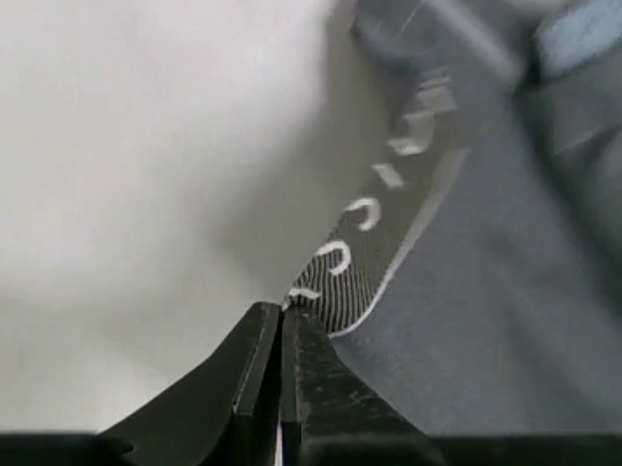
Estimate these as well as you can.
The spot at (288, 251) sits 8.1 in from the camera.
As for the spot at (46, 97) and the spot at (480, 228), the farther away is the spot at (480, 228).
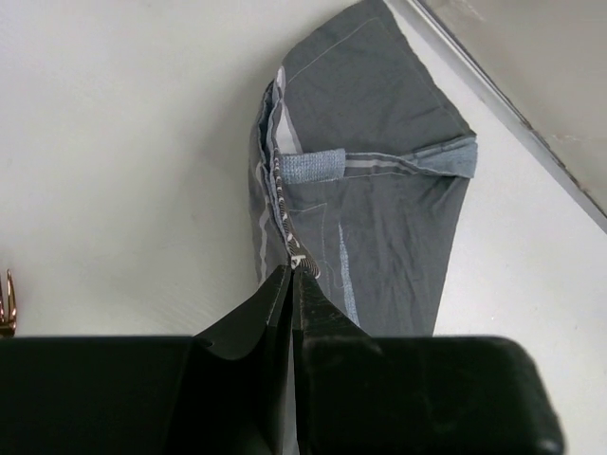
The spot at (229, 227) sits 12.0 in from the camera.
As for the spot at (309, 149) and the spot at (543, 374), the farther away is the spot at (543, 374).
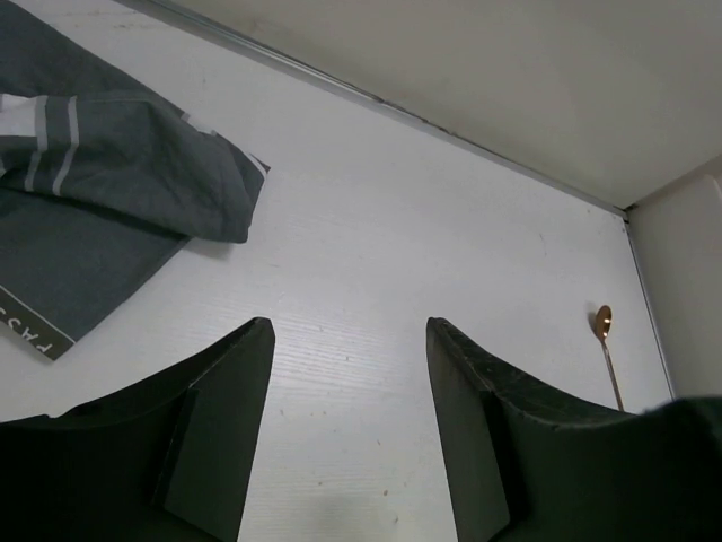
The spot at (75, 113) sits 13.7 in from the camera.
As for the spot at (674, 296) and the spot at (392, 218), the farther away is the spot at (674, 296).
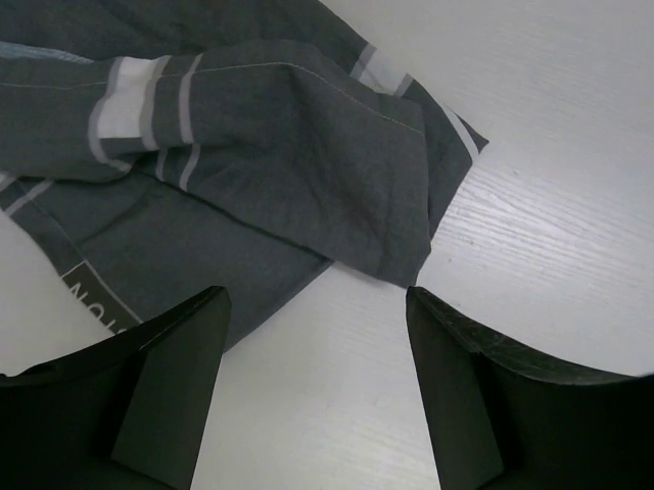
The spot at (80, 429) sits 2.5 in from the camera.
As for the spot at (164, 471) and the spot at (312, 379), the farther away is the spot at (312, 379).
